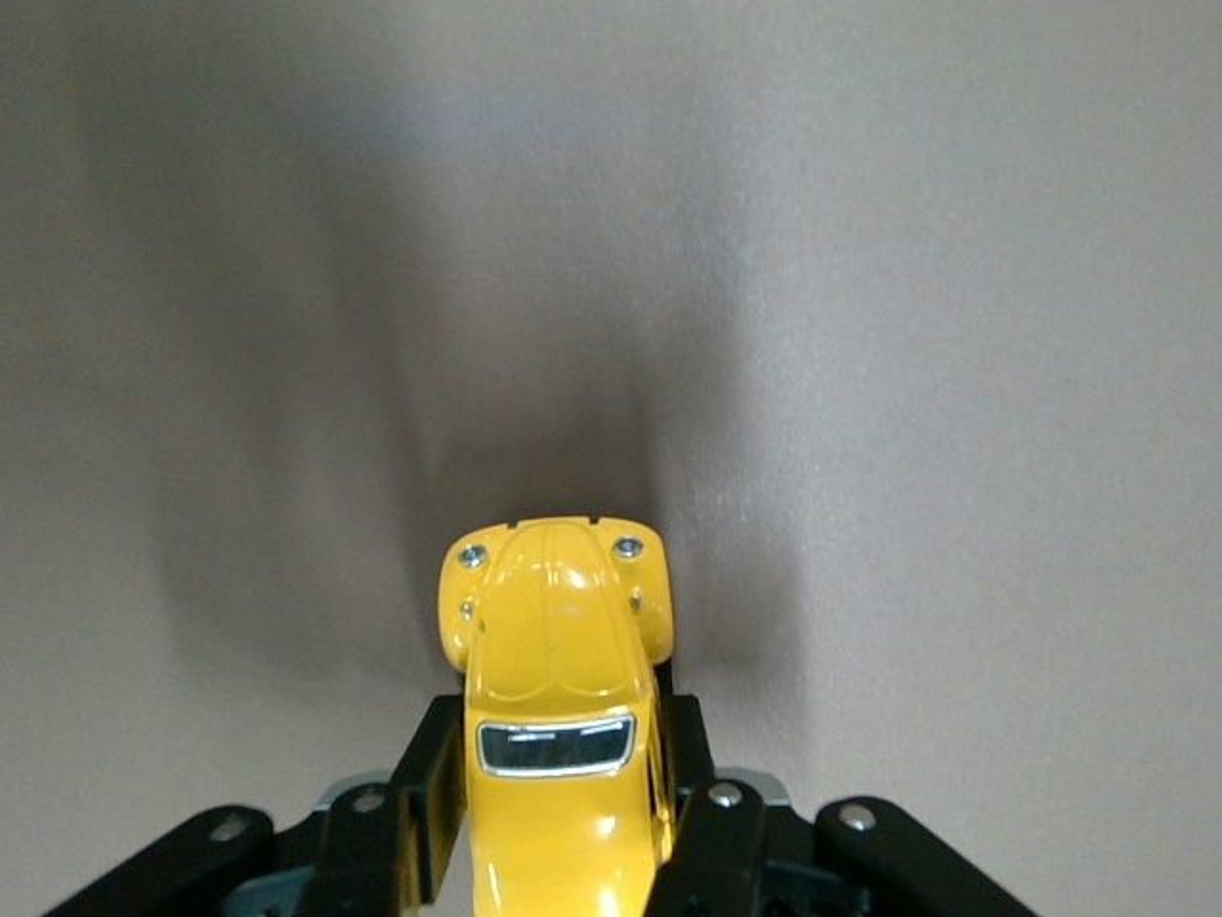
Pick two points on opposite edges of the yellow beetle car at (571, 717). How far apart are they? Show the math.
Real size ≈ 3.5 cm
Edge pixels: (464, 717), (657, 717)
Apparent size = 657 - 464 = 193 px
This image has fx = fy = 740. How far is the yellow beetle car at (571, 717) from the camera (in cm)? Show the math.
Distance = focal length * real size / apparent size = 740 * 3.5 / 193 = 13.4 cm
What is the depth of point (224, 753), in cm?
16.8
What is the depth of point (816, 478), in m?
0.160
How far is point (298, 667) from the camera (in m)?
0.165
